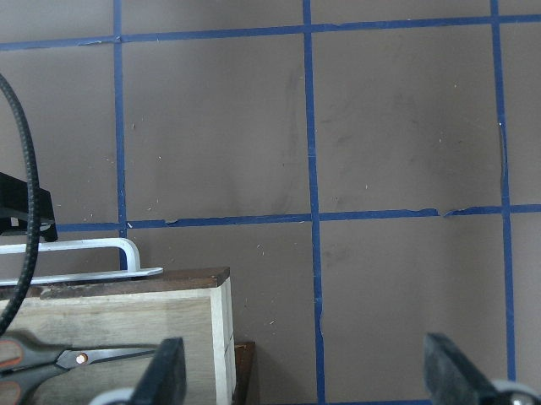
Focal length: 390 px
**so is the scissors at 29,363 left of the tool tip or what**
Yes.

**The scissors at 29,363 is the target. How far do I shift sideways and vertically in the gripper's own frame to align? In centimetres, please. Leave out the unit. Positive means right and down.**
(-23.5, 10.8)

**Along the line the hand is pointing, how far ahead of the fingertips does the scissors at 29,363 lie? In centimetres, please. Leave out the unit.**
18.2

